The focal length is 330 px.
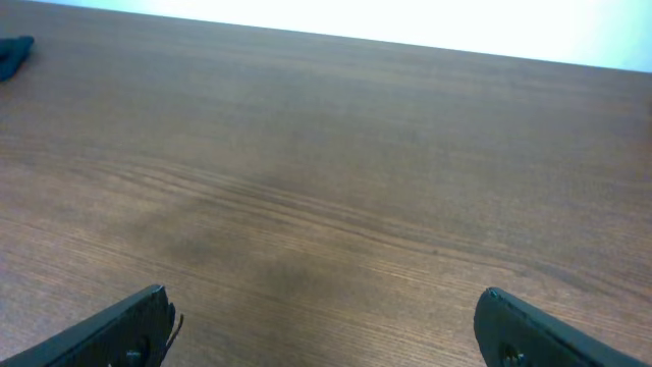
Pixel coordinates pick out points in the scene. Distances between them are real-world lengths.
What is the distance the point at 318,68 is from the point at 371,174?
0.236m

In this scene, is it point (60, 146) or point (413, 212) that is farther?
point (60, 146)

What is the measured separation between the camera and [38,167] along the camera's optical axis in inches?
13.18

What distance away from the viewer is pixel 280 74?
477mm

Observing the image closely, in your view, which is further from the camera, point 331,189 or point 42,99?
point 42,99

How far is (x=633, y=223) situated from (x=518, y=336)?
312 millimetres

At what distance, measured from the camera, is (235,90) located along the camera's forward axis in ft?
1.469

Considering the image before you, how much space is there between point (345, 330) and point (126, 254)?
0.183 metres

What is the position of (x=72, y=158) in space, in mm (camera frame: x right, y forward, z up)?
(-264, 346, 25)

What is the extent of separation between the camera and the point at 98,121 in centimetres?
39.3

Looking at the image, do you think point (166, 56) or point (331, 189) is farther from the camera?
point (166, 56)

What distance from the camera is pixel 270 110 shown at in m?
0.412

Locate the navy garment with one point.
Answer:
(12, 56)

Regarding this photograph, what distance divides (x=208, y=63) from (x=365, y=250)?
1.288ft

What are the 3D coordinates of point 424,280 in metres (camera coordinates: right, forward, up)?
(0.076, 0.249, -0.074)

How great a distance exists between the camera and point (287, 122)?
0.394 metres

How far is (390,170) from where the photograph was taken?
335 millimetres

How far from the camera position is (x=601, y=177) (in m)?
0.330
